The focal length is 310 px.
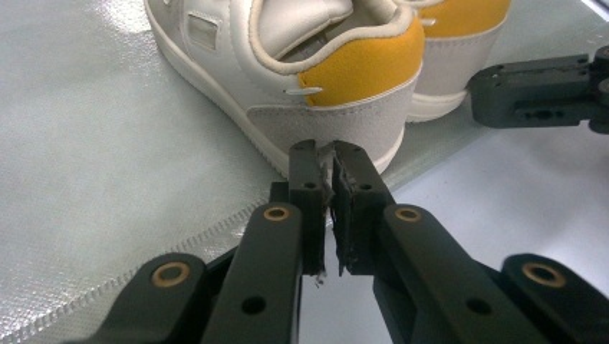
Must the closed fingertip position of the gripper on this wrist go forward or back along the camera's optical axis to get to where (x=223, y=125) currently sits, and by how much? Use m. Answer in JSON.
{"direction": "forward", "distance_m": 0.044}

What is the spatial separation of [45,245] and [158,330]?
0.349 feet

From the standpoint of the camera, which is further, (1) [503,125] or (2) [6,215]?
(1) [503,125]

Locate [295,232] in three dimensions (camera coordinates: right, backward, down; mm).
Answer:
(-2, -68, 13)

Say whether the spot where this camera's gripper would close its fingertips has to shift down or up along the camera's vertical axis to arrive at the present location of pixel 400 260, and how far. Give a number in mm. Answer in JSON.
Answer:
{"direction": "down", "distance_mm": 23}

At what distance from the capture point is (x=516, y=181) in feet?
0.515

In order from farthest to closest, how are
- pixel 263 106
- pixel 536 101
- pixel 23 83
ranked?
pixel 23 83 → pixel 536 101 → pixel 263 106

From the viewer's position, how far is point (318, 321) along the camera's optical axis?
0.395 feet

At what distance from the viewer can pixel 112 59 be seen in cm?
16.3

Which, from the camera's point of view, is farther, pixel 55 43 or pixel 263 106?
pixel 55 43

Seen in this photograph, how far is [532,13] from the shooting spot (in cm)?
21.7

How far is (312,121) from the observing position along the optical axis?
0.101 meters

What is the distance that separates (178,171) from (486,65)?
187mm

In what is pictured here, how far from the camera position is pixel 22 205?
0.414 ft

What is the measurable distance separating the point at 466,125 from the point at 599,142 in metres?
0.078

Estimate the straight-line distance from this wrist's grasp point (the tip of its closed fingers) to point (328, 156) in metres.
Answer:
0.003

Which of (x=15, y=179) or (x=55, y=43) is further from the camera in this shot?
(x=55, y=43)

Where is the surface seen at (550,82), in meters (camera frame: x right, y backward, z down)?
(0.096, -0.121, -0.035)

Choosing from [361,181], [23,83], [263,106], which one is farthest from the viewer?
[23,83]

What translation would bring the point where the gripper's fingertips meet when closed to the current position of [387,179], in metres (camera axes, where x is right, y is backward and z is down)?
(0.034, -0.038, 0.008)

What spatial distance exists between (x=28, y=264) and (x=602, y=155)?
276mm

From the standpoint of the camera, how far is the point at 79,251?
121 millimetres

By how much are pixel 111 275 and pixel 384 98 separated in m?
0.120

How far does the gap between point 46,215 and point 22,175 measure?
2.3cm

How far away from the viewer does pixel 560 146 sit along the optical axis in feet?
0.556

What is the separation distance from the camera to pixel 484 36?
129 millimetres

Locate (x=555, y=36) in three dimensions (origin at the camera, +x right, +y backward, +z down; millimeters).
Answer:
(170, -210, -92)
